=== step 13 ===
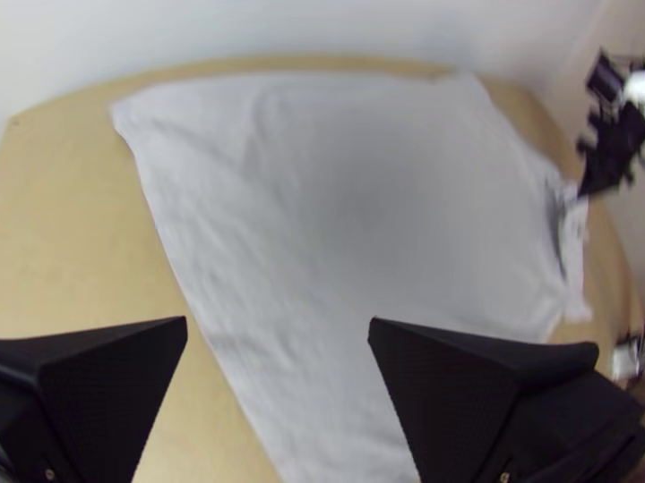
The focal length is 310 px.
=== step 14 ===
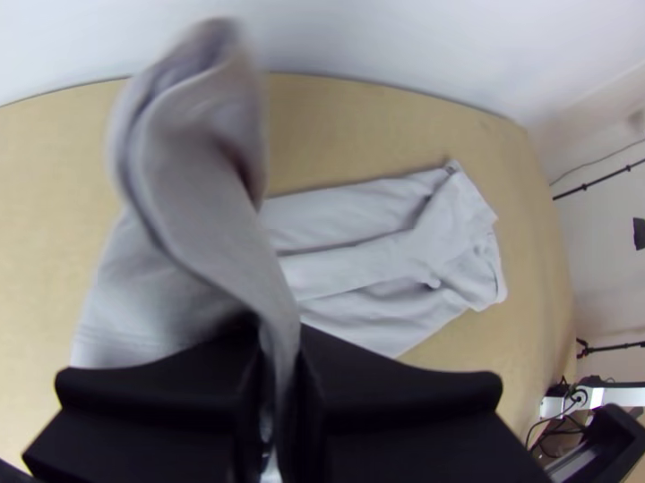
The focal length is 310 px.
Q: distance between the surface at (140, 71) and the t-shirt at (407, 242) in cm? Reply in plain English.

About 37.5 centimeters.

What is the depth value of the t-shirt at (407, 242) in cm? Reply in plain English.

Depth: 36.9 centimeters.

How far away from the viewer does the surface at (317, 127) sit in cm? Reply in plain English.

35.2 centimeters.

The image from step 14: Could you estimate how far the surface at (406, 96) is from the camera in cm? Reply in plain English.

It's 45.5 centimeters away.

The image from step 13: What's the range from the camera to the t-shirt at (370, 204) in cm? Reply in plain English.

That's 33.0 centimeters.

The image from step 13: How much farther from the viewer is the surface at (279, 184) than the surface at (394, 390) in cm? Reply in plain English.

22.3 centimeters, approximately.

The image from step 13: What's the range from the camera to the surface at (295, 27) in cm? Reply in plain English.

The surface at (295, 27) sits about 40.6 centimeters away.

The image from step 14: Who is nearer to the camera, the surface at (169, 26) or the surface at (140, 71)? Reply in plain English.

Should be the surface at (169, 26).

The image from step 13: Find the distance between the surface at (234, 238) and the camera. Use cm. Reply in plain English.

The surface at (234, 238) sits about 27.6 centimeters away.

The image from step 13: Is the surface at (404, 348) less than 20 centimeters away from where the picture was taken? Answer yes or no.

Yes.

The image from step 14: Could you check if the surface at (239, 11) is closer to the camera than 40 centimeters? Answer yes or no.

Yes.

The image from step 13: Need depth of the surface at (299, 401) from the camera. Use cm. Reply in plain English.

About 23.0 centimeters.

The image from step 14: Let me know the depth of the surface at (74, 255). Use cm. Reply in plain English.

20.5 centimeters or so.

